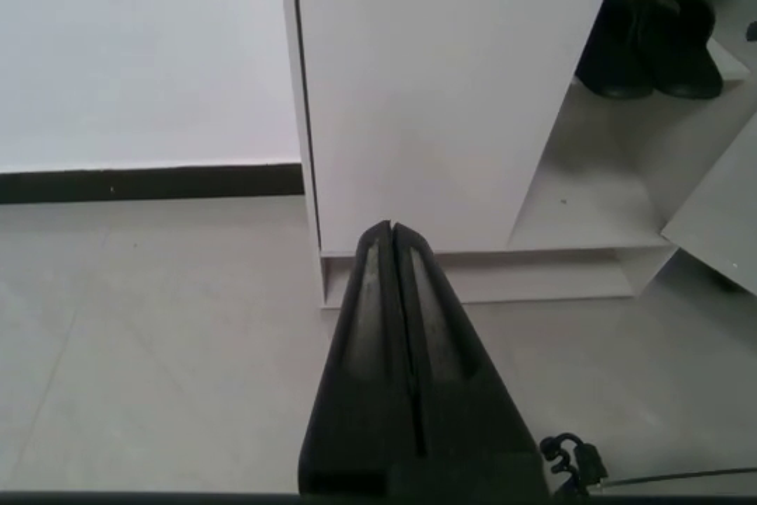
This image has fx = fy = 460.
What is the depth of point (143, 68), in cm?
58.1
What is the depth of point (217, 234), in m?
0.69
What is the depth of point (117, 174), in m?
0.69
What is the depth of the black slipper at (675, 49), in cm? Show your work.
Real size ≈ 6.1 cm
Endpoints: (637, 49), (705, 49)
Size in pixels = 705 - 637 = 68 px
Distance from the camera = focal length · real size / size in pixels = 460 · 6.1 / 68 = 41.3 cm
